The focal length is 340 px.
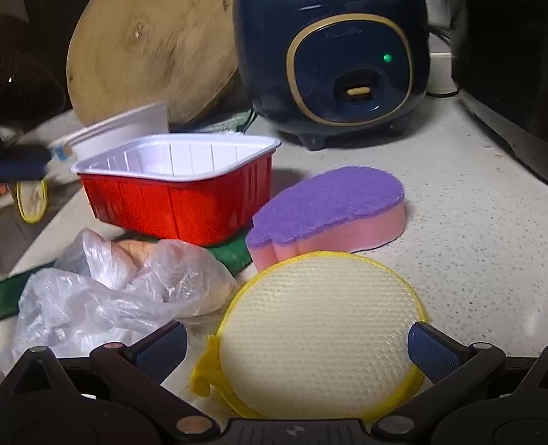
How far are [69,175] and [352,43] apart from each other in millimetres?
580

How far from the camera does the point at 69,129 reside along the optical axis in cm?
61.5

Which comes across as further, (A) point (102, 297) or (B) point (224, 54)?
(B) point (224, 54)

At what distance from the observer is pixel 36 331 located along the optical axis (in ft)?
0.466

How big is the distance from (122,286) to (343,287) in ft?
0.382

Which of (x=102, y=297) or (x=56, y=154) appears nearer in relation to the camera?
(x=102, y=297)

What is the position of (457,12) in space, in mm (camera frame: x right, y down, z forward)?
(205, -249, 301)

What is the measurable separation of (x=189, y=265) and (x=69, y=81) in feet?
1.854

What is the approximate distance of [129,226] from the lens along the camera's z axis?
25.6 centimetres

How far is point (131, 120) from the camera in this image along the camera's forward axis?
350 millimetres

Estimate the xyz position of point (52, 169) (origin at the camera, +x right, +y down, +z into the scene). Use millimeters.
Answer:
(-497, -126, 649)

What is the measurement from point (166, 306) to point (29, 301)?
0.292 ft

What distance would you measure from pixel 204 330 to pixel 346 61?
0.240 m

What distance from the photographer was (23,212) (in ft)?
1.787

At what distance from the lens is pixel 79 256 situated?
0.196 metres

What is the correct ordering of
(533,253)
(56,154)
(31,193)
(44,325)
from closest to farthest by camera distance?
(44,325) < (533,253) < (31,193) < (56,154)

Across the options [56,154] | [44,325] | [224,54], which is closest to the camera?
[44,325]

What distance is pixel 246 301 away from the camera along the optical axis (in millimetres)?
166

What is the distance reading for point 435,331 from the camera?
4.26 inches

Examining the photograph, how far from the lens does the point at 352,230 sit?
0.660 ft

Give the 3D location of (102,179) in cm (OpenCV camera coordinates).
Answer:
(-13.3, -3.5, 24.3)

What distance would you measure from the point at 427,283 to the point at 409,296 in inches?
1.44

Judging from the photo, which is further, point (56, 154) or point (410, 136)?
point (56, 154)
